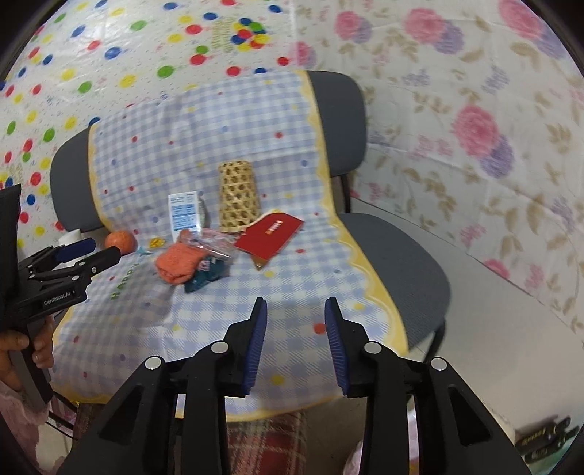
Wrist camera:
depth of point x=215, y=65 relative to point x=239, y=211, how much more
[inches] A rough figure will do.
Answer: 4 inches.
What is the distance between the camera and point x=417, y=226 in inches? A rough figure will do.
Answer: 21 inches.
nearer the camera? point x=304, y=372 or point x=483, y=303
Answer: Point x=304, y=372.
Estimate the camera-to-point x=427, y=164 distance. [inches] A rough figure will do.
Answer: 17 inches.
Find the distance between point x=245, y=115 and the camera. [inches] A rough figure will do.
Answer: 17 inches.
